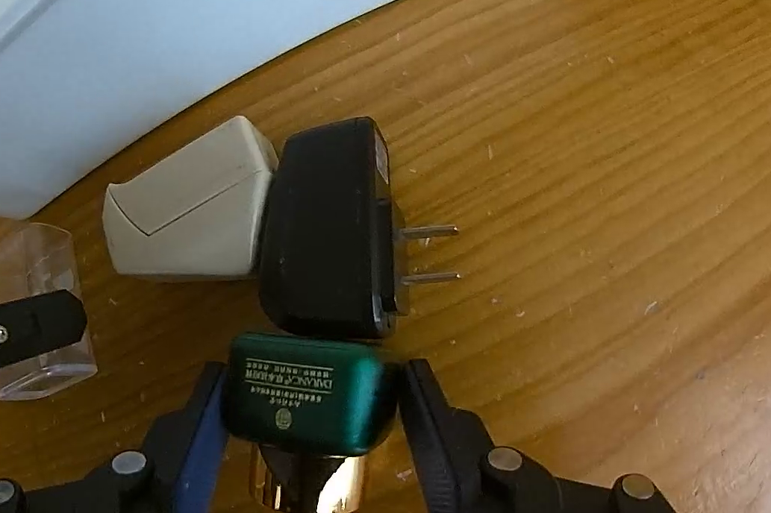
The width across the green bottle works out to 0.036 m.
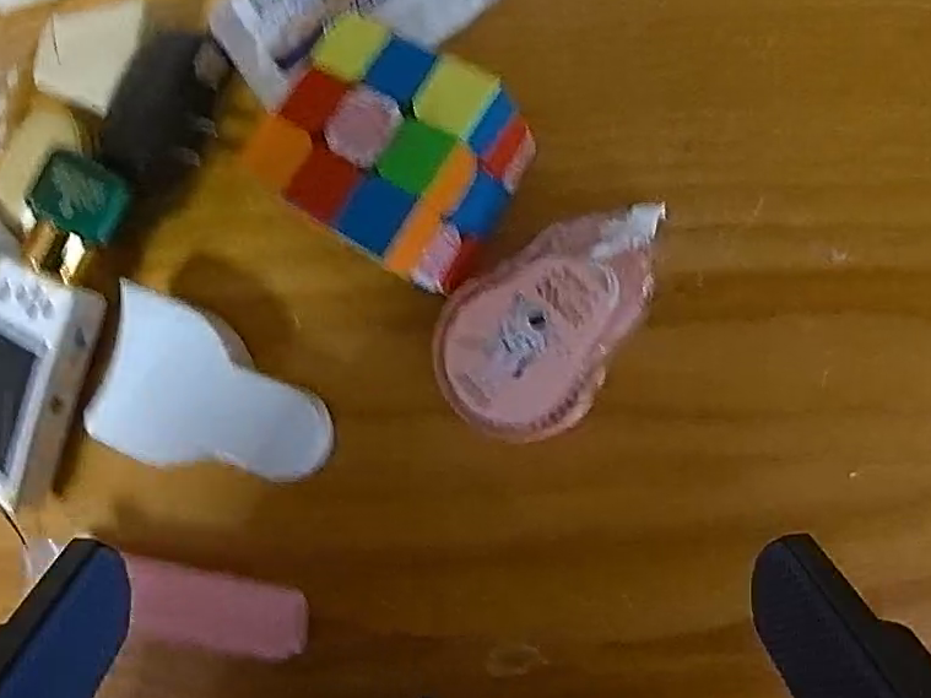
The width across the pink tape dispenser works out to 0.040 m.
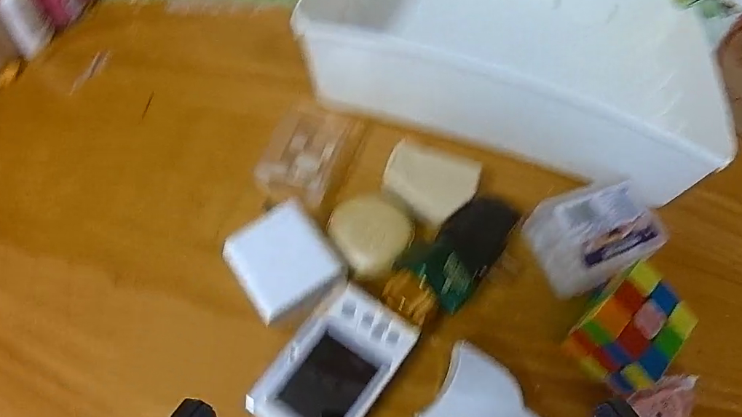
The width across the white square box works out to 0.055 m.
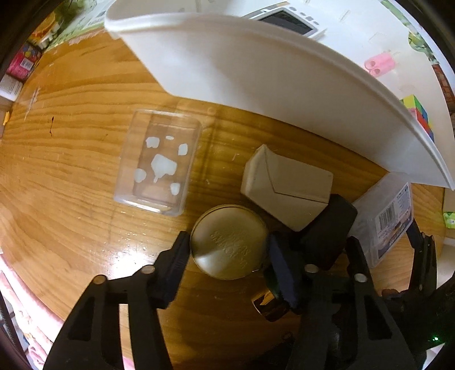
The width across the round gold tin works out to 0.051 m.
